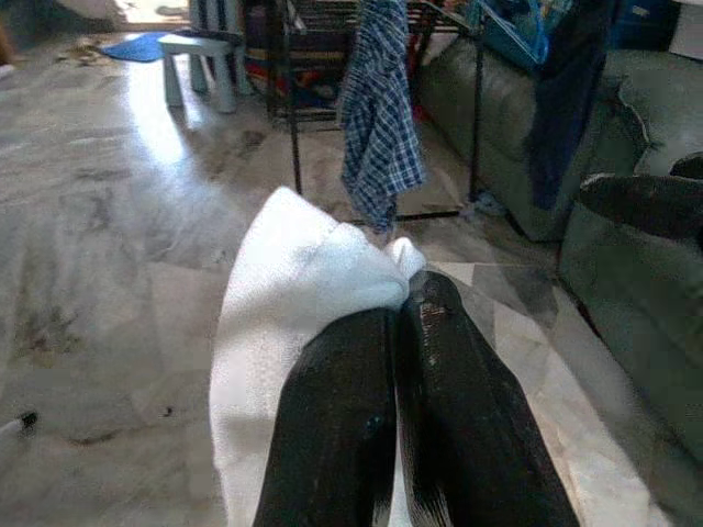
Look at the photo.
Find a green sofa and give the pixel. x=648, y=132
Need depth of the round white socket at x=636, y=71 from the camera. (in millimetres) no round white socket visible
